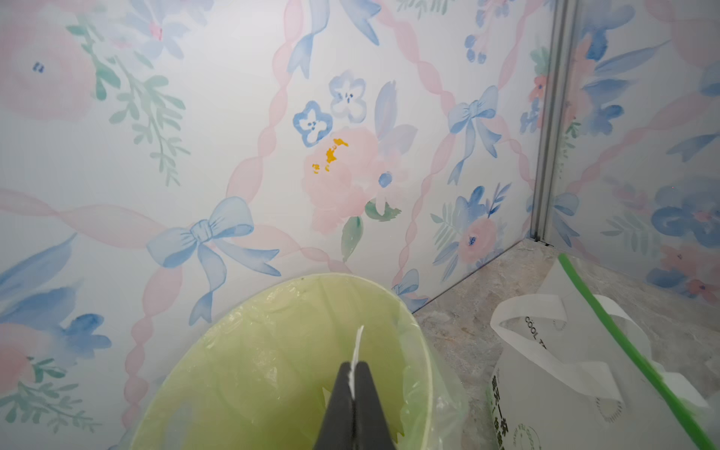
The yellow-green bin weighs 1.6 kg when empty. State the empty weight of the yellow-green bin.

1.6 kg

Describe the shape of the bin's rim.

The rim of the bin is rounded.

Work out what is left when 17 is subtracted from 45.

Subtracting 17 from 45 leaves 28.

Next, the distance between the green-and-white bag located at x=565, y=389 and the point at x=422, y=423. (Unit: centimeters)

About 16.7 centimetres.

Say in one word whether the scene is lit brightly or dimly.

Brightly

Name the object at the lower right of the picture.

A white bag with handles

